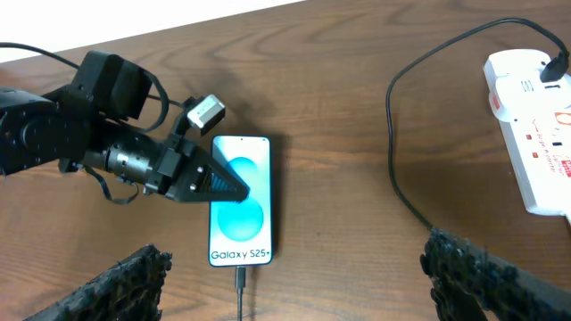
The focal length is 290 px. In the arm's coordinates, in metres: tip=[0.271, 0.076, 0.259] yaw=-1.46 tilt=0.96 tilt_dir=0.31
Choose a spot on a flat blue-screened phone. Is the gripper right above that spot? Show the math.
Flat blue-screened phone: at (238, 209)
Spot straight below the gripper: (346, 302)
Error right in the picture ≈ -0.114 m
Error up in the picture ≈ 0.098 m
Picture right, in the arm's axes = (cos(yaw), sin(yaw)) = (cos(-1.46), sin(-1.46)) = (0.111, -0.994)
Picture up, in the arm's axes = (-sin(yaw), cos(yaw)) = (0.994, 0.111)
Move = error right * picture right + error up * picture up = -0.114 * (0.111, -0.994) + 0.098 * (0.994, 0.111) = (0.085, 0.124) m
New position = tip + move = (0.271, 0.076) + (0.085, 0.124) = (0.356, 0.200) m
Length of the move = sqrt(0.085^2 + 0.124^2) = 0.150 m
Lined up (within 0.02 m)? 0.150 >= 0.02, so no
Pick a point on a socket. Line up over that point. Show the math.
Socket: at (535, 134)
Spot straight below the gripper: (346, 302)
Error right in the picture ≈ 0.223 m
Error up in the picture ≈ 0.163 m
Picture right, in the arm's axes = (cos(yaw), sin(yaw)) = (cos(-1.46), sin(-1.46)) = (0.111, -0.994)
Picture up, in the arm's axes = (-sin(yaw), cos(yaw)) = (0.994, 0.111)
Move = error right * picture right + error up * picture up = 0.223 * (0.111, -0.994) + 0.163 * (0.994, 0.111) = (0.187, -0.204) m
New position = tip + move = (0.271, 0.076) + (0.187, -0.204) = (0.458, -0.128) m
Length of the move = sqrt(0.187^2 + (-0.204)^2) = 0.277 m
Lined up already (within 0.02 m)? 0.277 >= 0.02, so no
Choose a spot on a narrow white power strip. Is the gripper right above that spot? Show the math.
Narrow white power strip: at (535, 106)
Spot straight below the gripper: (346, 302)
Error right in the picture ≈ 0.215 m
Error up in the picture ≈ 0.178 m
Picture right, in the arm's axes = (cos(yaw), sin(yaw)) = (cos(-1.46), sin(-1.46)) = (0.111, -0.994)
Picture up, in the arm's axes = (-sin(yaw), cos(yaw)) = (0.994, 0.111)
Move = error right * picture right + error up * picture up = 0.215 * (0.111, -0.994) + 0.178 * (0.994, 0.111) = (0.201, -0.194) m
New position = tip + move = (0.271, 0.076) + (0.201, -0.194) = (0.472, -0.118) m
Length of the move = sqrt(0.201^2 + (-0.194)^2) = 0.279 m
Lined up (within 0.02 m)? 0.279 >= 0.02, so no
